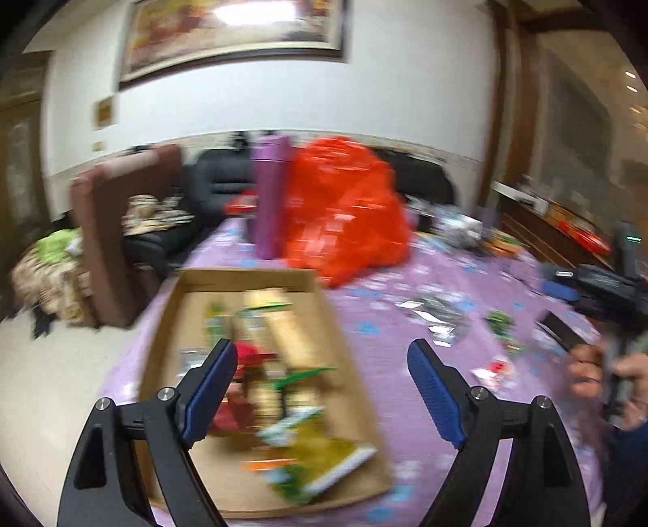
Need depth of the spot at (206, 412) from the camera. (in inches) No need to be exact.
That's 3 in.
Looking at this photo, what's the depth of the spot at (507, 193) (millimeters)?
1147 mm from the camera.
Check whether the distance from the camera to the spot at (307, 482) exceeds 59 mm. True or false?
True.
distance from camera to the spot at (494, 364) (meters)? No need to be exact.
Around 0.26 m.
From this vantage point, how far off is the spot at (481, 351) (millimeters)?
293 mm, roughly.
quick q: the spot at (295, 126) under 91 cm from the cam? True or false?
False.
